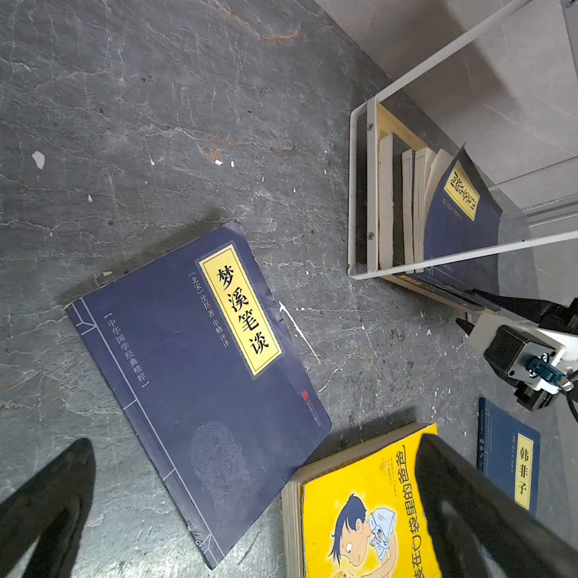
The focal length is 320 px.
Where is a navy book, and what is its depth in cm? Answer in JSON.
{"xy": [182, 330], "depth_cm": 22.5}
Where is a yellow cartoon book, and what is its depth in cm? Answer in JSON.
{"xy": [355, 526], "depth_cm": 27.8}
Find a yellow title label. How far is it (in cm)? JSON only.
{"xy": [525, 444], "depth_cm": 49.8}
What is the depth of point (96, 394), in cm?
19.6
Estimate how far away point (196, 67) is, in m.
0.28
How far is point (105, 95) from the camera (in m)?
0.23
